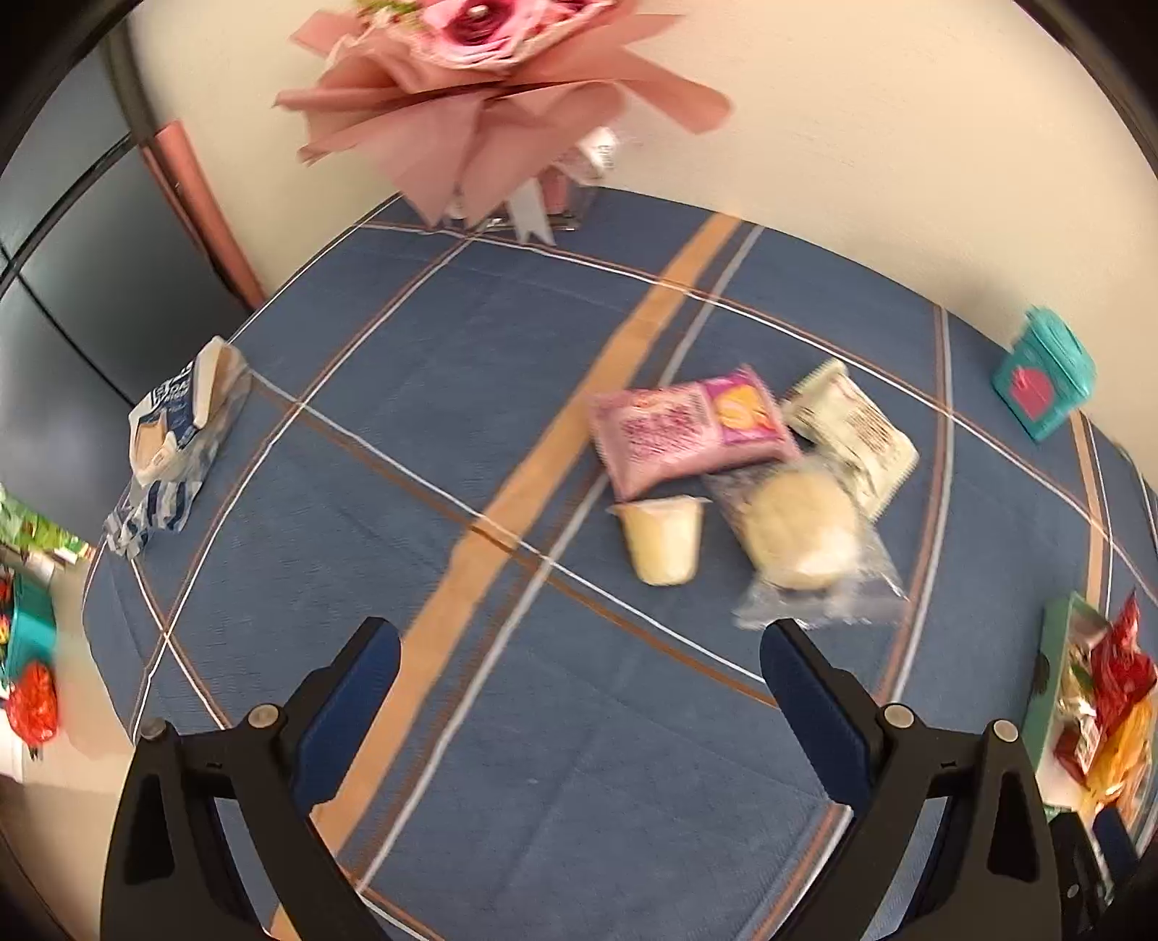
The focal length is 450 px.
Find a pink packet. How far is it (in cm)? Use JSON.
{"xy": [687, 428], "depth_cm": 21.4}
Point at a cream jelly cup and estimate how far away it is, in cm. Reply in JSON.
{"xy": [663, 539], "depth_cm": 19.6}
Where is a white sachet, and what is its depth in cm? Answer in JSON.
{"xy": [850, 433], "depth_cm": 22.3}
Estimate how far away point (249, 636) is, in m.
0.216
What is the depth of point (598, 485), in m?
0.242
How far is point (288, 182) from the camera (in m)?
0.801
